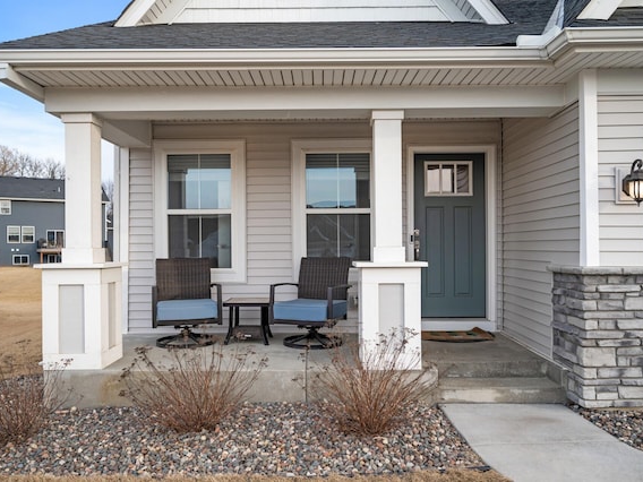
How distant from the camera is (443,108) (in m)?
3.93

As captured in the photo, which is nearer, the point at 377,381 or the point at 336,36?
the point at 377,381

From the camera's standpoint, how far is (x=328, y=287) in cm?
443

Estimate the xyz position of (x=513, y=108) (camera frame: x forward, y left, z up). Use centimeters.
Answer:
(398, -162, 113)

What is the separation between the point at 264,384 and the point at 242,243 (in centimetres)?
198

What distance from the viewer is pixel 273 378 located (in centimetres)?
373

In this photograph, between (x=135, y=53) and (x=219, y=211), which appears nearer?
(x=135, y=53)

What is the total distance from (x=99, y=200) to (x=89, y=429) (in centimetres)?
186

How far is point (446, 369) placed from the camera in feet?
13.2

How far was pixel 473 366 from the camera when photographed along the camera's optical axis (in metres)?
4.03

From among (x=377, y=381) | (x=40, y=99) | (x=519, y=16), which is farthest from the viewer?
(x=519, y=16)

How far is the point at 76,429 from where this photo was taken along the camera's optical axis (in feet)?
10.5

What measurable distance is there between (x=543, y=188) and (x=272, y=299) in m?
2.74

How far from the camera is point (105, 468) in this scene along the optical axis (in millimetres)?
2659

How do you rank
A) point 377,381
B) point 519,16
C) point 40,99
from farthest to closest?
point 519,16 > point 40,99 > point 377,381

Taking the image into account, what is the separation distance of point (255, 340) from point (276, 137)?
7.53ft

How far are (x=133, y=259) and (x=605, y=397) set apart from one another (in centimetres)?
478

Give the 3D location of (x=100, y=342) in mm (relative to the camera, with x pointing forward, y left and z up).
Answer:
(3742, 1802, -825)

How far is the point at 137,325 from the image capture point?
534 centimetres

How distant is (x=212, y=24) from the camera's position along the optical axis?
4.96 meters

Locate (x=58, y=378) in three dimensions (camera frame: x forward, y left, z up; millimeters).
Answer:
(3652, 2096, -1095)

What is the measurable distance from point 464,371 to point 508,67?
249 cm
